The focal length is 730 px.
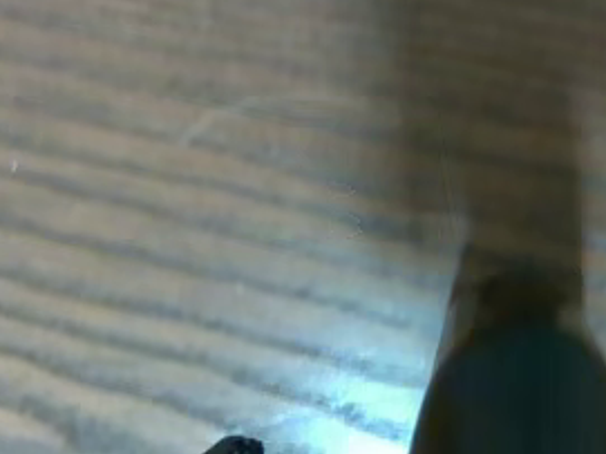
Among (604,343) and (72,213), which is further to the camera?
(72,213)

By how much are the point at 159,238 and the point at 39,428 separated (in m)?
0.057

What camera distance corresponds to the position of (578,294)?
155 mm

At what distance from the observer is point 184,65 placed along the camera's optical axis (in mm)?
173

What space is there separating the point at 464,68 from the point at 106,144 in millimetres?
85

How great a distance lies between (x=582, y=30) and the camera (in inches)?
5.87

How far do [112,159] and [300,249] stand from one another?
49 mm

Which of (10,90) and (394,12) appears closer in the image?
(394,12)

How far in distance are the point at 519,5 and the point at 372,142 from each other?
0.044 m

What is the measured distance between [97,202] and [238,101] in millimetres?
42

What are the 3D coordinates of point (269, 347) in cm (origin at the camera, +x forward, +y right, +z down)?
(17.5, -0.7, 2.8)

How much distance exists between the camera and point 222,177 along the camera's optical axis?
0.174m

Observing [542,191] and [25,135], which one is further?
[25,135]

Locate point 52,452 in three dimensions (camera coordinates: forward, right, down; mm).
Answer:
(192, -59, 55)

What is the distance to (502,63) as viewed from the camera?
0.154 m

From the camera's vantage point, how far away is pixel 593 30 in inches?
5.85

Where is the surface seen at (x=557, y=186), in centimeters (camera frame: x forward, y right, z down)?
(15.4, 5.6, -0.9)

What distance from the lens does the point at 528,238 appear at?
157 millimetres

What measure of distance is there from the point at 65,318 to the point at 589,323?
0.123m

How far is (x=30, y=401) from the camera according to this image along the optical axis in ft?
0.631

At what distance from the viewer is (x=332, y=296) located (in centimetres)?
17.0
